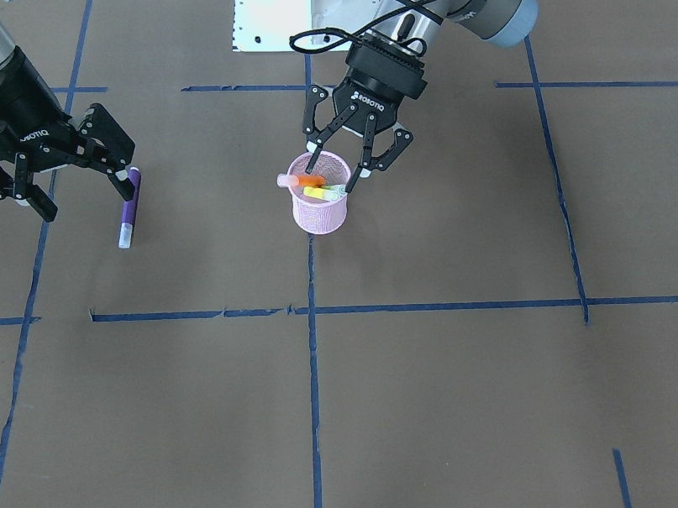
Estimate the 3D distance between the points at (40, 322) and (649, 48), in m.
1.117
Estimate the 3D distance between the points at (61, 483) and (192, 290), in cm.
29.2
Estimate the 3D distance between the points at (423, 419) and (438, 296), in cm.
17.6
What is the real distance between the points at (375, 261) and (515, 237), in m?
0.222
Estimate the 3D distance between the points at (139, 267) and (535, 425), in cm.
60.0
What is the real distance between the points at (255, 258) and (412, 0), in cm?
42.7
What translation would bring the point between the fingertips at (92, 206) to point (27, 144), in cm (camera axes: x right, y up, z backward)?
-2.8, 5.3, 7.4
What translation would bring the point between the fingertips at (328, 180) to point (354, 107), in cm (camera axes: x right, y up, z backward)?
3.4, 8.1, 4.7
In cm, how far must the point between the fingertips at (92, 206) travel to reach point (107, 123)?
10.9
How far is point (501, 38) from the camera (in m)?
0.717
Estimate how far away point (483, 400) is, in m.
0.793
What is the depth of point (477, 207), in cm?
91.8
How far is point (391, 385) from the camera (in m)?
0.794
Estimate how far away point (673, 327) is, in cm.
84.7
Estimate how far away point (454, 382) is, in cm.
80.5
